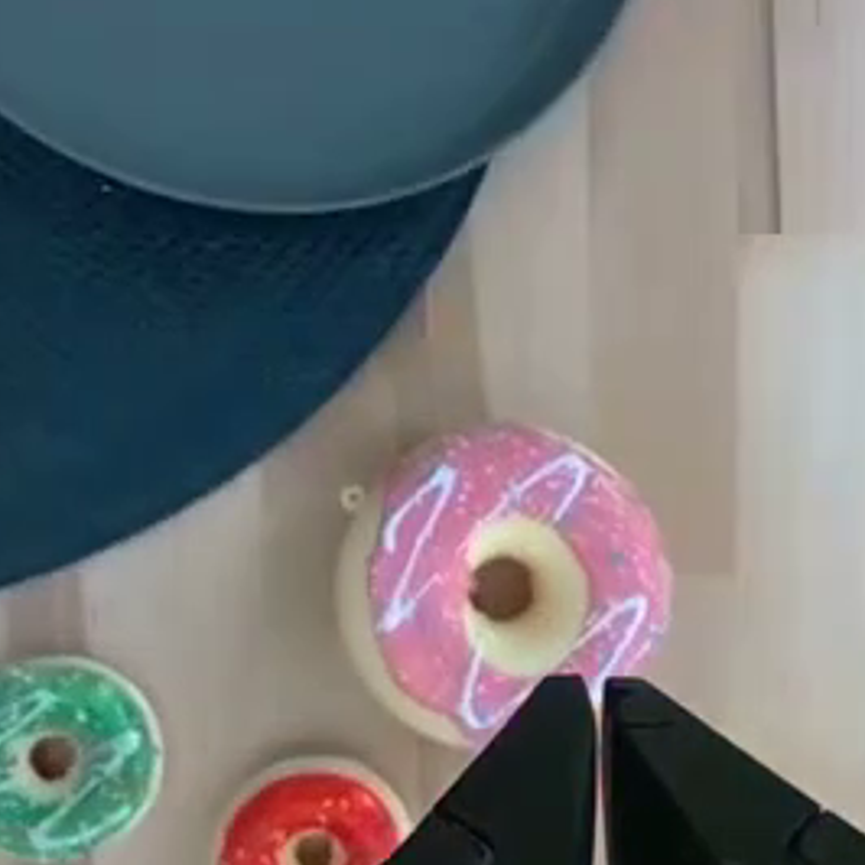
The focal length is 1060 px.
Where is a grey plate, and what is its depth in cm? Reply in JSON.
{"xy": [248, 89], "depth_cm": 26.0}
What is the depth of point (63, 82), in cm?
24.9
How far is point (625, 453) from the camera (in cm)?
29.3
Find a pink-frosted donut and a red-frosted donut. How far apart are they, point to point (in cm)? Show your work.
Pink-frosted donut: pixel (502, 557), depth ≈ 27.4 cm
Red-frosted donut: pixel (313, 830), depth ≈ 26.5 cm
Gap in the image plane ≈ 8.3 cm
Depth gap = 27.4 - 26.5 = 0.9 cm
Straight-line distance = sqrt(gap in the image plane^2 + depth gap^2) = sqrt(8.3^2 + 0.9^2) = 8.3 cm
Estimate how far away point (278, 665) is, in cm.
27.6
